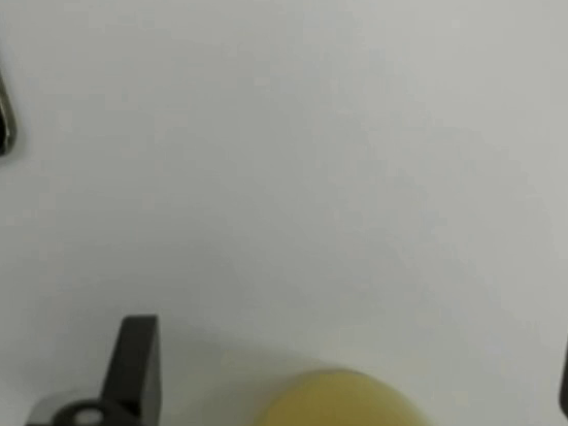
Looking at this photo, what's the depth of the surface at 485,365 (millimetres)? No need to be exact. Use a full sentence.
The z-distance from the camera to the surface at 485,365 is 346 millimetres.

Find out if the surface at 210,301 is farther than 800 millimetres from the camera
no

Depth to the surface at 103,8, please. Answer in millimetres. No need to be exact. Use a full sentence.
The distance from the camera to the surface at 103,8 comes out to 292 millimetres.

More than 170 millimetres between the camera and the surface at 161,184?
yes

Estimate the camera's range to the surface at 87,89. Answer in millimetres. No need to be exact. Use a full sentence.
The camera is separated from the surface at 87,89 by 297 millimetres.

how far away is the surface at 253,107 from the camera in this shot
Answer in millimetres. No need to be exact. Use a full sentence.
The estimated depth of the surface at 253,107 from the camera is 308 millimetres.

